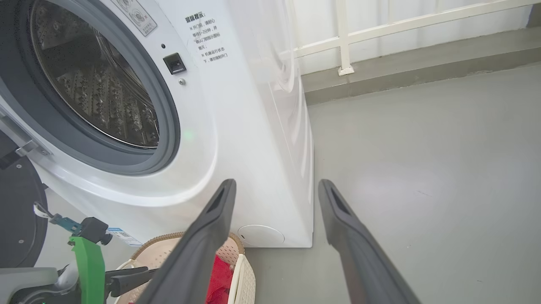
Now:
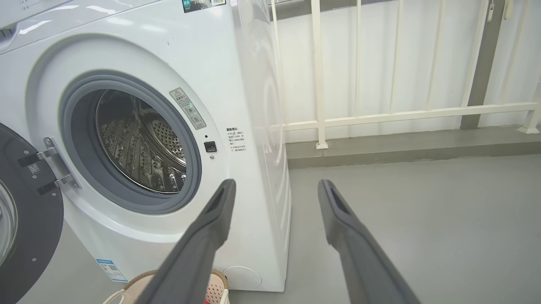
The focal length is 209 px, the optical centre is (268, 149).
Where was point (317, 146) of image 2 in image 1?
[340, 71]
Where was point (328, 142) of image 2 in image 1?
[353, 65]
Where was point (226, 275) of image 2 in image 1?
[243, 234]
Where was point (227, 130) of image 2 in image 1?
[188, 21]
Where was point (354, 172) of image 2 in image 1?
[389, 97]
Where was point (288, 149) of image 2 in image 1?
[305, 81]
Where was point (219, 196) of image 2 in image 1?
on the gripper
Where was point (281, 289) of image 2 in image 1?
[309, 244]
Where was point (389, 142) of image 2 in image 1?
[433, 54]
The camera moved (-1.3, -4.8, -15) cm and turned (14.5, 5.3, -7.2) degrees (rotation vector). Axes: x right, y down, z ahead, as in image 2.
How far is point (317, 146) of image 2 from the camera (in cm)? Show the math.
Match in image 1: (340, 71)
Lens distortion: small
With the camera's turn undone = (340, 71) rotated by (-14.5, -5.3, 7.2) degrees = (321, 136)
Disparity in y = 136 - 146 = -10 px
Pixels from centre = 136 - 149 = -13 px
Depth = (focal length × move down - pixels from centre × move ahead) / disparity = (209 × (-4.8) - (-13) × (-15)) / (-10) = (-1003.2 - 195) / (-10) = -1198.2 / (-10) = 119.8 cm
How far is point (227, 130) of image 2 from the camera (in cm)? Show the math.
Match in image 1: (188, 21)
Lens distortion: small
With the camera's turn undone = (188, 21) rotated by (-14.5, -5.3, 7.2) degrees = (188, 73)
Disparity in y = 73 - 130 = -57 px
Pixels from centre = 73 - 149 = -76 px
Depth = (focal length × move down - pixels from centre × move ahead) / disparity = (209 × (-4.8) - (-76) × (-15)) / (-57) = (-1003.2 - 1140) / (-57) = -2143.2 / (-57) = 37.6 cm
